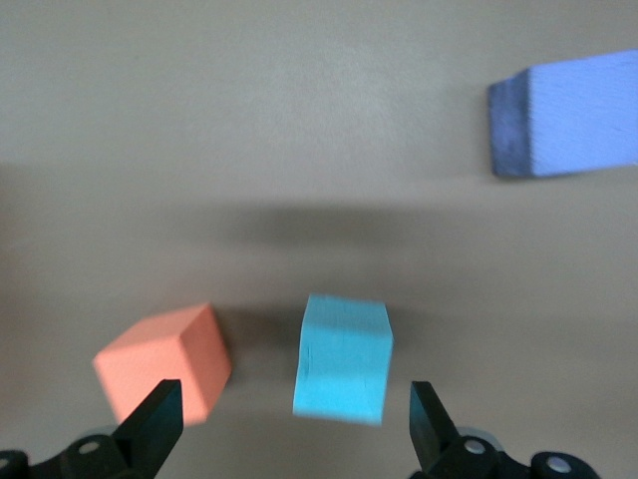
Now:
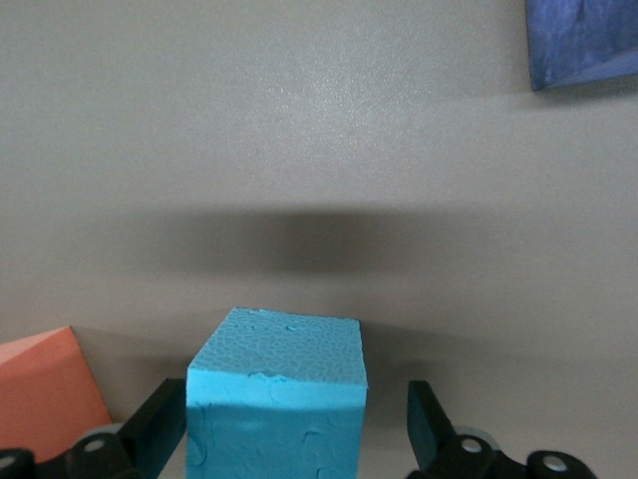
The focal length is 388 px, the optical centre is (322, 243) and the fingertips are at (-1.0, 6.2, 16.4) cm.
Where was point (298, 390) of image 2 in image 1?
[355, 340]
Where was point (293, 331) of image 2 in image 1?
[348, 309]
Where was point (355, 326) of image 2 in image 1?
[383, 306]
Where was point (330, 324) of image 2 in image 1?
[368, 304]
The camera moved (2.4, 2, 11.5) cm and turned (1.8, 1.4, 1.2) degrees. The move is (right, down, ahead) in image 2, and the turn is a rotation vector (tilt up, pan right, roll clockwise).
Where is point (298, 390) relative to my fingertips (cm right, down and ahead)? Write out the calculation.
Same point in image 1: (355, 340)
Lens distortion: small
With the camera's turn undone = (355, 340) rotated by (-1.8, -1.4, -1.2) degrees = (348, 352)
Shift in x = 348 - 298 = 50 px
Pixels from centre = 348 - 322 = 26 px
Depth = (focal length * move right - pixels from centre * move ahead) / shift = (388 * 2.4 - 26 * 11.5) / 50 = (931.2 - 299) / 50 = 632.2 / 50 = 12.6 cm
Right of the camera = (x - centre x) * depth / focal length = (298 - 322) * 12.6 / 388 = -0.8 cm
Down from the camera = (y - centre y) * depth / focal length = (390 - 243) * 12.6 / 388 = 4.8 cm
From the fingertips = (right, down, depth) - fingertips = (-0.8, 4.8, 12.6) - (-1.0, 6.2, 16.4) = (0.2, -1.4, -3.8) cm
Would the fingertips close on that exact spot? maybe
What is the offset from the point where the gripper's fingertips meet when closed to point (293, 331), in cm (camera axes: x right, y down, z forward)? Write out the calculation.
Same point in image 1: (348, 309)
Lens distortion: small
With the camera's turn undone = (348, 309) rotated by (-1.8, -1.4, -1.2) degrees = (340, 321)
Shift in x = 340 - 293 = 47 px
Pixels from centre = 340 - 322 = 18 px
Depth = (focal length * move right - pixels from centre * move ahead) / shift = (388 * 2.4 - 18 * 11.5) / 47 = (931.2 - 207) / 47 = 724.2 / 47 = 15.4 cm
Right of the camera = (x - centre x) * depth / focal length = (293 - 322) * 15.4 / 388 = -1.2 cm
Down from the camera = (y - centre y) * depth / focal length = (331 - 243) * 15.4 / 388 = 3.5 cm
From the fingertips = (right, down, depth) - fingertips = (-1.2, 3.5, 15.4) - (-1.0, 6.2, 16.4) = (-0.2, -2.7, -1.0) cm
Would the fingertips close on that exact spot? no
